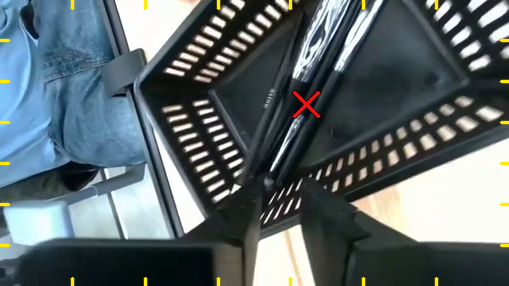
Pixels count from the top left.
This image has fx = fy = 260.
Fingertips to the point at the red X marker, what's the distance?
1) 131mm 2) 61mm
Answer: 2
